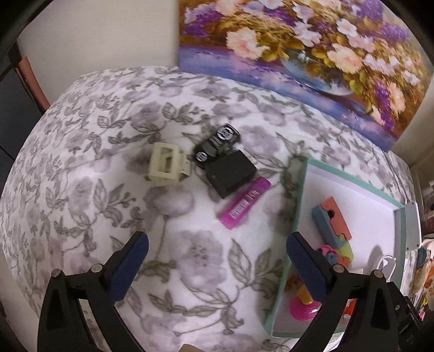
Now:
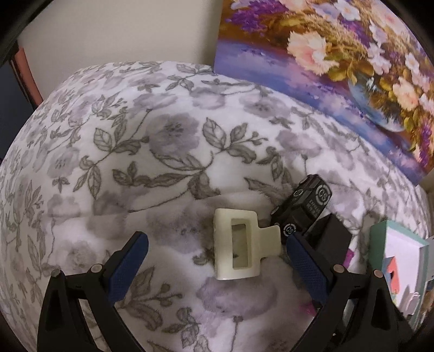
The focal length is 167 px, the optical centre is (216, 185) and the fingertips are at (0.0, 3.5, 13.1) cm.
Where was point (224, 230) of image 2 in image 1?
[156, 152]
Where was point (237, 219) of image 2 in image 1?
[165, 148]
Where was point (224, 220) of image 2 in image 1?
[157, 148]
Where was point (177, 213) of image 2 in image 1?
[138, 151]
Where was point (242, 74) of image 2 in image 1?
[199, 70]
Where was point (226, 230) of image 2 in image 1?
[156, 152]
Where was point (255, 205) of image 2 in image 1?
[184, 145]
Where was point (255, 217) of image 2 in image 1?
[177, 148]
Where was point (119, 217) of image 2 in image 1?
[108, 157]
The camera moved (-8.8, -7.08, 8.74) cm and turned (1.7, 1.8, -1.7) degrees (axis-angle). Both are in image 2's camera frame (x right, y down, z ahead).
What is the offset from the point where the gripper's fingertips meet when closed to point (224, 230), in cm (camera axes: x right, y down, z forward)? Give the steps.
Same point in image 1: (156, 152)
Lens distortion: small
With the camera's turn undone = (156, 152) rotated by (-1.7, -1.8, 1.7) degrees = (151, 155)
Shift in y = 155 - 230 = -75 px
Pixels from centre = 155 - 185 = -30 px
Depth = (focal length * move down - pixels from centre * move ahead) / shift = (167 * (-7.08) - (-30) * 8.74) / (-75) = (-1182.36 - (-262.2)) / (-75) = -920.16 / (-75) = 12.3 cm
Right of the camera = (x - centre x) * depth / focal length = (224 - 216) * 12.3 / 167 = 0.6 cm
Down from the camera = (y - centre y) * depth / focal length = (230 - 185) * 12.3 / 167 = 3.3 cm
From the fingertips = (right, down, depth) - fingertips = (0.6, 3.3, 12.3) - (0.0, 3.5, 13.1) = (0.6, -0.2, -0.8) cm
Would the fingertips close on that exact spot? yes
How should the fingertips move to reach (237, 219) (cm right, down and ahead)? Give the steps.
Same point in image 1: (165, 148)
Lens distortion: small
With the camera's turn undone = (165, 148) rotated by (-1.7, -1.8, 1.7) degrees = (161, 151)
Shift in x = 161 - 237 = -76 px
Pixels from centre = 161 - 216 = -55 px
Depth = (focal length * move right - pixels from centre * move ahead) / shift = (167 * (-8.8) - (-55) * 8.74) / (-76) = (-1469.6 - (-480.7)) / (-76) = -988.9 / (-76) = 13.0 cm
Right of the camera = (x - centre x) * depth / focal length = (237 - 216) * 13.0 / 167 = 1.6 cm
Down from the camera = (y - centre y) * depth / focal length = (219 - 185) * 13.0 / 167 = 2.6 cm
From the fingertips = (right, down, depth) - fingertips = (1.6, 2.6, 13.0) - (0.0, 3.5, 13.1) = (1.6, -0.9, -0.1) cm
Would the fingertips close on that exact spot? yes
